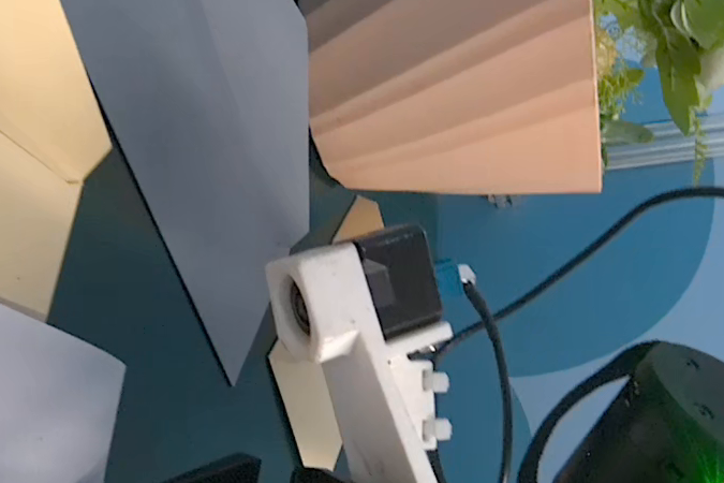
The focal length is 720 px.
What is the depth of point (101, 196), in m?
0.27
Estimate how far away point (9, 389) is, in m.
0.22
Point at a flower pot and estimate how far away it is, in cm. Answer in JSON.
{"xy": [448, 10], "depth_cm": 39.6}
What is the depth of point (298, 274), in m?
0.20
